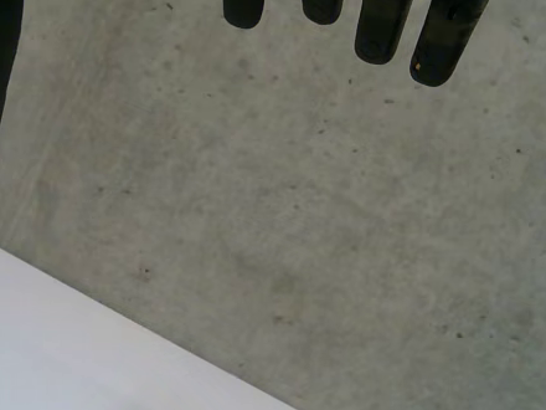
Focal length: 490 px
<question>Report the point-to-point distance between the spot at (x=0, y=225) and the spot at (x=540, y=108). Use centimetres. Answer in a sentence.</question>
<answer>The spot at (x=540, y=108) lies at a distance from the spot at (x=0, y=225) of about 77.1 centimetres.</answer>
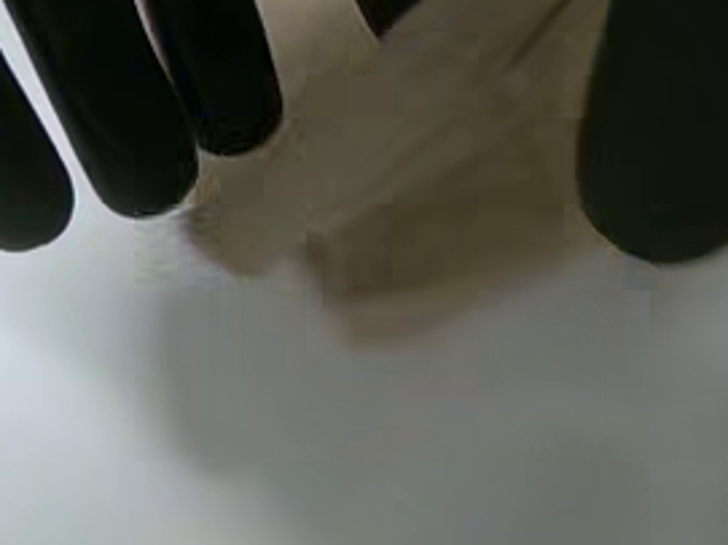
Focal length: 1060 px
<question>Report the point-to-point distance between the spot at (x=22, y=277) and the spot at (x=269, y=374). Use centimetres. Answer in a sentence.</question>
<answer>The spot at (x=269, y=374) lies at a distance from the spot at (x=22, y=277) of about 8.5 centimetres.</answer>
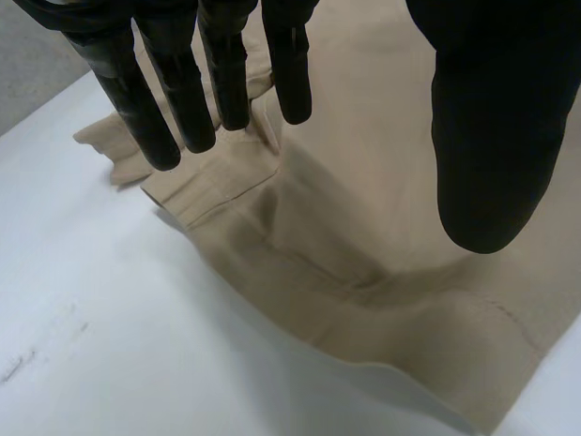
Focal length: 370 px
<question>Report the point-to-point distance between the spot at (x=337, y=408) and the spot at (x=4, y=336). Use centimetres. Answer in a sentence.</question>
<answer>The spot at (x=4, y=336) lies at a distance from the spot at (x=337, y=408) of about 24.2 centimetres.</answer>
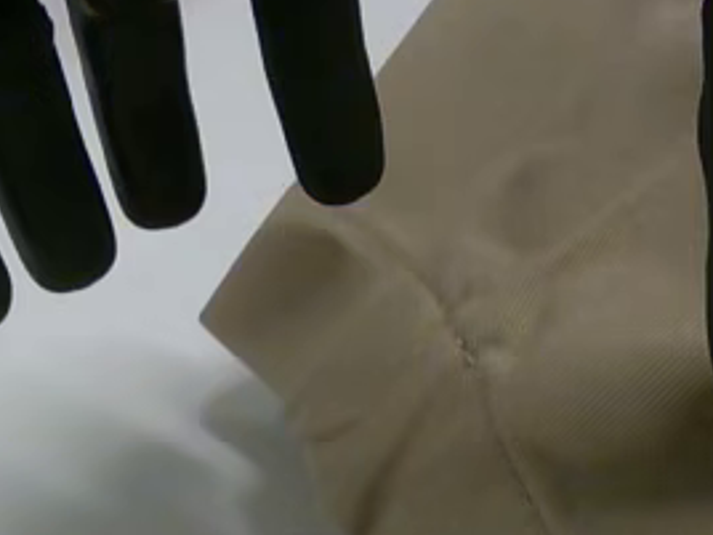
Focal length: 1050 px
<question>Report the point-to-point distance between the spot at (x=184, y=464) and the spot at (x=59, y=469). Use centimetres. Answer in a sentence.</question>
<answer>The spot at (x=59, y=469) lies at a distance from the spot at (x=184, y=464) of about 2.8 centimetres.</answer>
